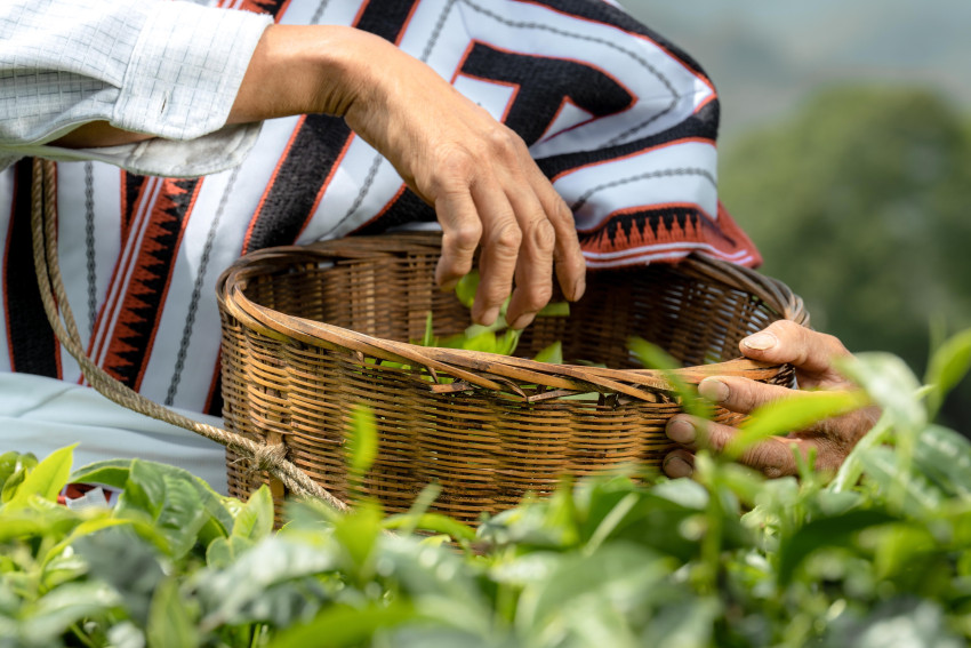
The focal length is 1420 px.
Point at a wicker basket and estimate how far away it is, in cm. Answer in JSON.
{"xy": [479, 393], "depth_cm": 64.0}
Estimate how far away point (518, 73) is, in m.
0.88
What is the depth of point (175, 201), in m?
0.83
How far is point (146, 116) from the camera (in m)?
0.67
